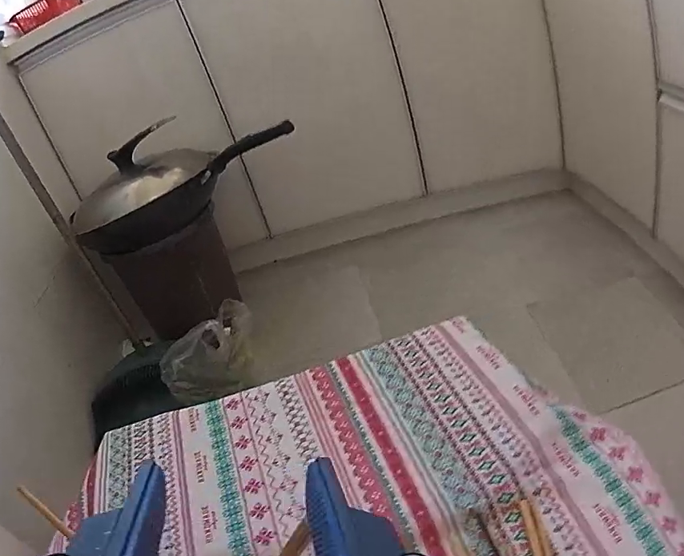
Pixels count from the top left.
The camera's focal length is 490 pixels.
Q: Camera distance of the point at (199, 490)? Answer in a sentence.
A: Its depth is about 0.414 meters.
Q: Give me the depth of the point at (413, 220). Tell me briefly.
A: Close to 1.239 meters.
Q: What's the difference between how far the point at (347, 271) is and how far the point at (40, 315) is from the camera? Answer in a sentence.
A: It's 0.394 meters deeper.
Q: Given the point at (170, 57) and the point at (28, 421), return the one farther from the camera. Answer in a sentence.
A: That's the point at (170, 57).
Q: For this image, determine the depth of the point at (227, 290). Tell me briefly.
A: Depth: 1.008 meters.
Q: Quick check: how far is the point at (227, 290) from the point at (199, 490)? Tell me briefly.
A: Looks like 0.629 meters.
